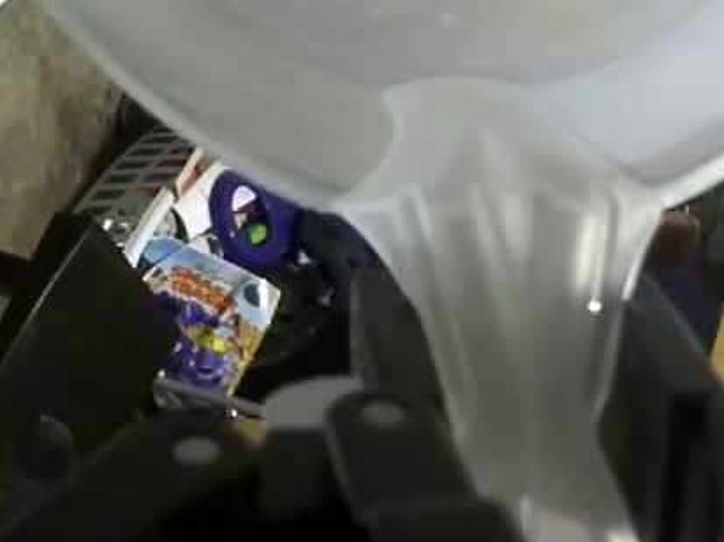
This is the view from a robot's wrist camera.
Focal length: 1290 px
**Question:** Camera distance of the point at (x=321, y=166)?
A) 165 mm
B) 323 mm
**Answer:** A

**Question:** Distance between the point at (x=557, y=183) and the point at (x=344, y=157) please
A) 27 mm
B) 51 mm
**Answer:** A

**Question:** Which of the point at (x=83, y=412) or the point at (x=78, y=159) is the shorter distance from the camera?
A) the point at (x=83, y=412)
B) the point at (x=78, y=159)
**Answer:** A

